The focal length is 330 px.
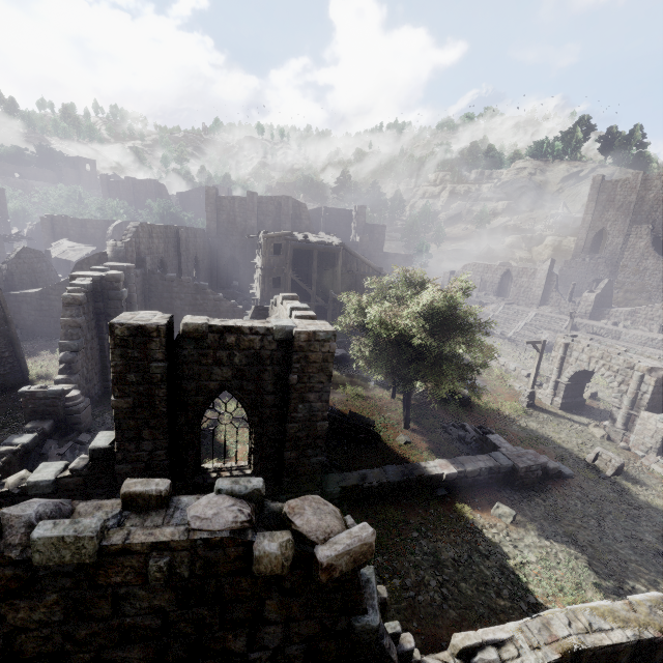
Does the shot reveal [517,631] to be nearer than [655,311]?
Yes

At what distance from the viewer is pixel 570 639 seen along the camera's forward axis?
5695mm

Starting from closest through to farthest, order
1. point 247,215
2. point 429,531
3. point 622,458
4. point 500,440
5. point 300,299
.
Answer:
point 429,531, point 500,440, point 622,458, point 300,299, point 247,215

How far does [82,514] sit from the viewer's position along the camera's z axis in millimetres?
3477

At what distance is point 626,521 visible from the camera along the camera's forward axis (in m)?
13.1

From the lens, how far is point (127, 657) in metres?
3.61

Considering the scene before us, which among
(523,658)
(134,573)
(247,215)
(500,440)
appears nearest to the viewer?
(134,573)

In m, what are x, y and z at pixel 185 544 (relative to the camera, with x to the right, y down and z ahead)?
(-1.47, 2.15, 3.35)

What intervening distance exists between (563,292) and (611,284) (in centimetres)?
1484

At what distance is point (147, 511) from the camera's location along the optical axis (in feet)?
11.8

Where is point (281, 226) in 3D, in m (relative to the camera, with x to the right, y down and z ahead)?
(-6.34, -13.26, 41.81)

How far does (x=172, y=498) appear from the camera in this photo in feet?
12.5

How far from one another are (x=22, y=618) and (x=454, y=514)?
1257cm

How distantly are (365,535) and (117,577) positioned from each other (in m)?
2.59

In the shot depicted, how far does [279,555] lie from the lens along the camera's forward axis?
349 centimetres

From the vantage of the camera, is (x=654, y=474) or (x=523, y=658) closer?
(x=523, y=658)

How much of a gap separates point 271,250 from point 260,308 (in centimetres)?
1040

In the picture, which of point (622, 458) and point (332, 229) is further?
point (332, 229)

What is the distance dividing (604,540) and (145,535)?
15.6 m

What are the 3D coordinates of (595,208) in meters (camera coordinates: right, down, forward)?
(42.13, -19.61, 52.97)

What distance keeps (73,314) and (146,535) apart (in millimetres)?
15596

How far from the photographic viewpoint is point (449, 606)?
9023mm

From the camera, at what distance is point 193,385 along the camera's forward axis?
953cm
